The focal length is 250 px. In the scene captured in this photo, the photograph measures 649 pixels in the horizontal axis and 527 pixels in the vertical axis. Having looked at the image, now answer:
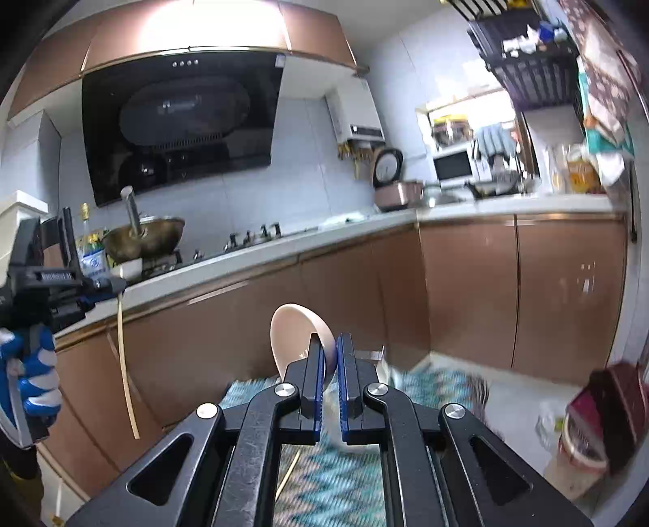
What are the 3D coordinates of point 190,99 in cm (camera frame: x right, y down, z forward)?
(-52.7, -66.6, 65.0)

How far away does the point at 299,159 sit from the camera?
130.7 cm

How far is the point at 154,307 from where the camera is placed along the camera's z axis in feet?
1.588

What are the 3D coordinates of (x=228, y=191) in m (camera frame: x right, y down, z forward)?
(-0.497, -0.413, 1.096)

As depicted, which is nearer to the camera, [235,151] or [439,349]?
[235,151]

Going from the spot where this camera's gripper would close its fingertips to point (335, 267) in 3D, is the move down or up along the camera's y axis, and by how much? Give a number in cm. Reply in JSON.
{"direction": "up", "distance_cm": 6.6}

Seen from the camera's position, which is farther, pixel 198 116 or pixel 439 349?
pixel 439 349

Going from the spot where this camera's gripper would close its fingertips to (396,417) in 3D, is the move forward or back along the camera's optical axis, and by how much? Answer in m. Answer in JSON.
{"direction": "back", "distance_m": 0.066}

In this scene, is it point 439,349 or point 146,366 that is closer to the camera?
point 146,366

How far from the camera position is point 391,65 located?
128.1 cm

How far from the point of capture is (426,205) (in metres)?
1.016

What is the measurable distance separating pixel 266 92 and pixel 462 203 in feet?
3.103

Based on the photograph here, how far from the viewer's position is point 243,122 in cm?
88.8

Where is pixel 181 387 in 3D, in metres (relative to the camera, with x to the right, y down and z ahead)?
(-0.390, 0.290, 0.523)

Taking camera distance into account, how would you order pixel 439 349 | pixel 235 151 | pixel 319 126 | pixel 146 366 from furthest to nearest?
pixel 319 126 > pixel 439 349 > pixel 235 151 > pixel 146 366

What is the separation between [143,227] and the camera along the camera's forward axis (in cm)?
55.3

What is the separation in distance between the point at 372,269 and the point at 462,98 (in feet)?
4.057

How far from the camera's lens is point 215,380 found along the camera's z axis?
1.907ft

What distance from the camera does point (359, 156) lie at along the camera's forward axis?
1.494m

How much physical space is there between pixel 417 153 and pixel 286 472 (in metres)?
1.737

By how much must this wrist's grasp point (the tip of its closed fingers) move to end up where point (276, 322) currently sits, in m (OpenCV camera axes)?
(-0.035, -0.008, 0.023)

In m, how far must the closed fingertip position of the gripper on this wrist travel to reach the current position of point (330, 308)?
0.661

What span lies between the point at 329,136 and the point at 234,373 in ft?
4.662

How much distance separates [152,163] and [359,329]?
1.072 meters

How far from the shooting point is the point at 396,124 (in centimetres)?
147.2

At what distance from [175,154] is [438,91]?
1.522 metres

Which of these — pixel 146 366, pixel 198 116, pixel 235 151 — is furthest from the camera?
pixel 235 151
